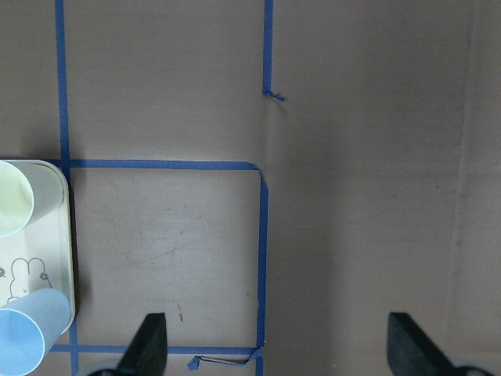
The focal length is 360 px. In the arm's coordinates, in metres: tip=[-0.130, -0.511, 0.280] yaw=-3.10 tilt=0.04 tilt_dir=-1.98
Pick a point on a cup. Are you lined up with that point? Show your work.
Cup: pixel (32, 193)
Where the gripper would land: (260, 218)
Error right in the picture ≈ -0.227 m
Error up in the picture ≈ 0.042 m
Picture right, in the arm's axes = (cos(yaw), sin(yaw)) = (cos(-3.10), sin(-3.10)) = (-0.999, -0.042)
Picture up, in the arm's axes = (-sin(yaw), cos(yaw)) = (0.042, -0.999)
Move = error right × picture right + error up × picture up = -0.227 × (-0.999, -0.042) + 0.042 × (0.042, -0.999) = (0.229, -0.032) m
Target = tip + move = (-0.130, -0.511) + (0.229, -0.032) = (0.099, -0.543) m
Length of the move = √(0.229² + (-0.032)²) = 0.231 m
Lined up (within 0.02 m)? 0.231 ≥ 0.02, so no
